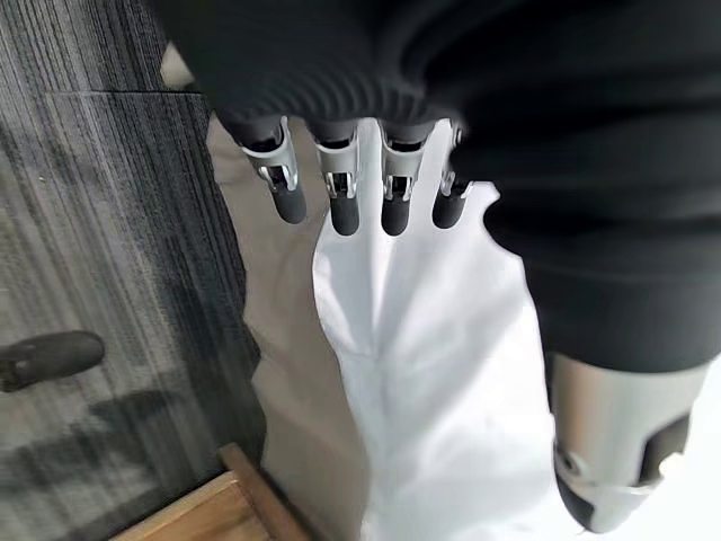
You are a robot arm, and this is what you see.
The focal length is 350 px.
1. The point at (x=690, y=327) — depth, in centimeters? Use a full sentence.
The depth of the point at (x=690, y=327) is 5.1 cm.
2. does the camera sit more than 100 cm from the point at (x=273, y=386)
No
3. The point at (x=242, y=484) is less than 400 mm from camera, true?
No
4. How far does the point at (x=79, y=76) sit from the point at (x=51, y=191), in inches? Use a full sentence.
The straight-line distance between the point at (x=51, y=191) and the point at (x=79, y=76) is 6.6 in.
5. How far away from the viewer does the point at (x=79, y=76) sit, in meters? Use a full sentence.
The estimated depth of the point at (x=79, y=76) from the camera is 0.498 m.
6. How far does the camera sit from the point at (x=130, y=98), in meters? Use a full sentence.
Along the camera's viewing axis, the point at (x=130, y=98) is 0.536 m out.
